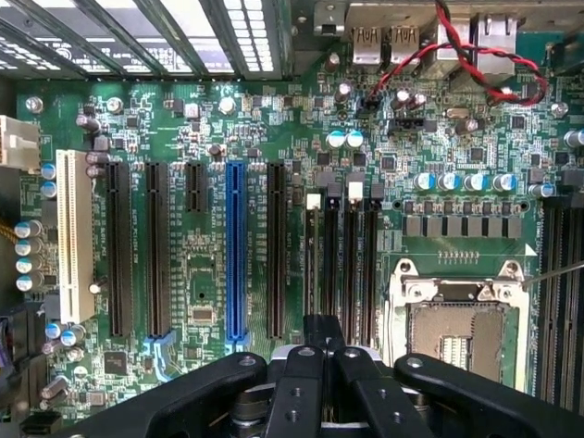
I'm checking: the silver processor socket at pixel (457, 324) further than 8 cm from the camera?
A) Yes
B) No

A

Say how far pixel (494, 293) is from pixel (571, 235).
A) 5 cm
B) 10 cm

A

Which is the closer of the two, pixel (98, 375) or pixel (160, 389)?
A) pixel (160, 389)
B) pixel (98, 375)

A

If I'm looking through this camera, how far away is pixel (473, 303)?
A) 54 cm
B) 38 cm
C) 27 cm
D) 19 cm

D

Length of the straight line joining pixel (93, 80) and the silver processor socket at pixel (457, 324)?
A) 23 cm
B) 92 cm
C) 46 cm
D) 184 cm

A

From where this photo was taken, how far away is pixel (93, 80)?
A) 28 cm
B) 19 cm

B

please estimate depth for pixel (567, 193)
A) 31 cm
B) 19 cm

B

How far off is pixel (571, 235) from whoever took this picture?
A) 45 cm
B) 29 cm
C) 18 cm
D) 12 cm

C

